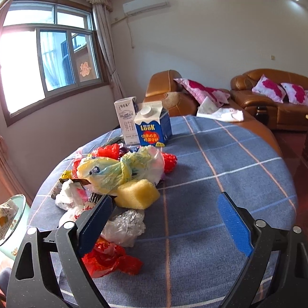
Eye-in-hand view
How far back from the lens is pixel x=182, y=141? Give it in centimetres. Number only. 36
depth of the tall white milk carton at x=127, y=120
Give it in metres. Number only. 0.39
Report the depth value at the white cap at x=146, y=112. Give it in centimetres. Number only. 34
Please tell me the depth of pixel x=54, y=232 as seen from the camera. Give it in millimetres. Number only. 65
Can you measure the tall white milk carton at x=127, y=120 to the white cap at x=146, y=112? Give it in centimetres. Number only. 7
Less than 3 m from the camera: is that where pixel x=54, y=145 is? Yes
